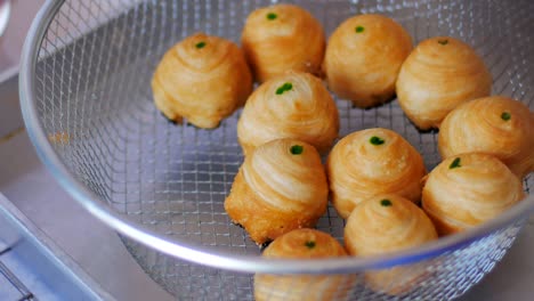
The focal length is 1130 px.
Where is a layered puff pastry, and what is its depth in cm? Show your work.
Location: (278, 189)
Opposite edges: (242, 226), (316, 151)
Size in pixels = √((316 - 242)² + (226 - 151)²) = 105 px
Physical size ≈ 5.2 cm
Distance = focal length × physical size / size in pixels = 1130 × 5.2 / 105 = 56.0 cm
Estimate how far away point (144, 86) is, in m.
0.70
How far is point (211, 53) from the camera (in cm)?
62.0
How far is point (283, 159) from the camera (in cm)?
55.4
